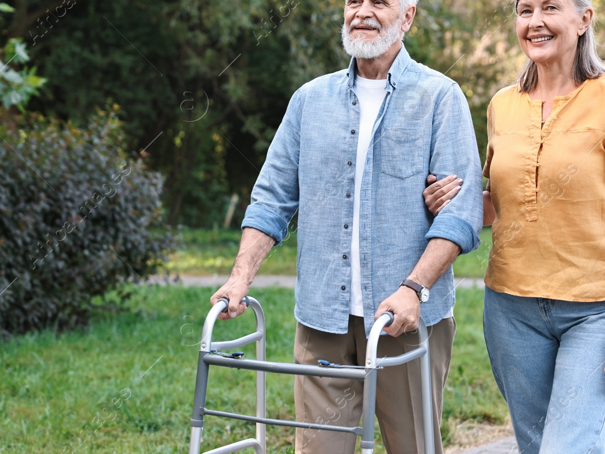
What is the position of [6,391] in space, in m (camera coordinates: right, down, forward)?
(-2.05, 1.14, 6.35)

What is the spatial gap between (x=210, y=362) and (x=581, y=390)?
115 cm

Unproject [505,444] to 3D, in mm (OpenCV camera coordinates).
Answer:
(1253, 1343, 5671)

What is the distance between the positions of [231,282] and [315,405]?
1.75 ft

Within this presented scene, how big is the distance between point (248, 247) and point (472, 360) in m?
5.07

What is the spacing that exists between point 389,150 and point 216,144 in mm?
22027

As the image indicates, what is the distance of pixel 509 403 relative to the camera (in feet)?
10.6

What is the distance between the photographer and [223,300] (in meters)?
2.93

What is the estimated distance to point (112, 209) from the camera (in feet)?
29.8

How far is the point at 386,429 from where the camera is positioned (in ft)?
10.6

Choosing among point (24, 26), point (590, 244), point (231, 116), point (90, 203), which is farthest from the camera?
point (231, 116)

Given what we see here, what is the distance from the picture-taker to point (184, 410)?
6.02 metres

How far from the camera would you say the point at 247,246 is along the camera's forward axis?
3.18 metres

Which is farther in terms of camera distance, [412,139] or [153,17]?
[153,17]

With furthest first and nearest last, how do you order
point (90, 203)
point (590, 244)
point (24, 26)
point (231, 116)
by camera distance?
point (231, 116)
point (24, 26)
point (90, 203)
point (590, 244)

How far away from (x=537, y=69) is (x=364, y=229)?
83 centimetres

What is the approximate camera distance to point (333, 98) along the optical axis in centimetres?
323

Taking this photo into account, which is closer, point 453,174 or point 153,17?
point 453,174

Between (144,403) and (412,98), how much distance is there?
3643 millimetres

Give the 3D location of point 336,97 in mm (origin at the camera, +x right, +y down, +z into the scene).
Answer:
(119, -460, 3229)

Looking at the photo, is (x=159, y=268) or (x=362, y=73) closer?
(x=362, y=73)

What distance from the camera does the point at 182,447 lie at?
206 inches

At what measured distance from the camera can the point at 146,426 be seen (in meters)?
5.66
